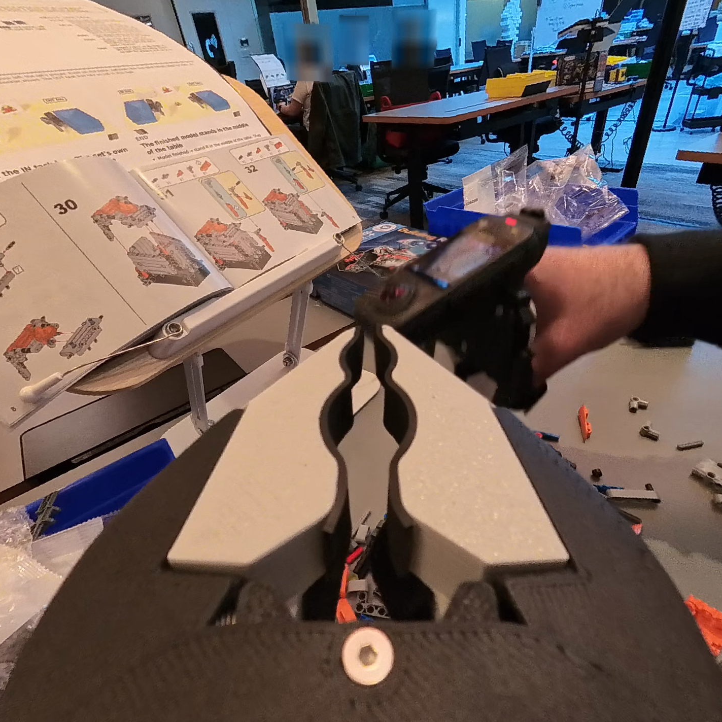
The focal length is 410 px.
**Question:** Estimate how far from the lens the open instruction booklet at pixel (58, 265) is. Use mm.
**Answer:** Estimated at 268mm.

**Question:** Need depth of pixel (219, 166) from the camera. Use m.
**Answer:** It's roughly 0.384m from the lens.

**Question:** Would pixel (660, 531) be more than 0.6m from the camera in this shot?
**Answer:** no

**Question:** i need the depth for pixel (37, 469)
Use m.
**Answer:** Its depth is about 0.445m.

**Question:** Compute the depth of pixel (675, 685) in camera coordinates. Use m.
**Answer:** Roughly 0.048m from the viewpoint.

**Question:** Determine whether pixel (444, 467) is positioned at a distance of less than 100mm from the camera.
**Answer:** yes

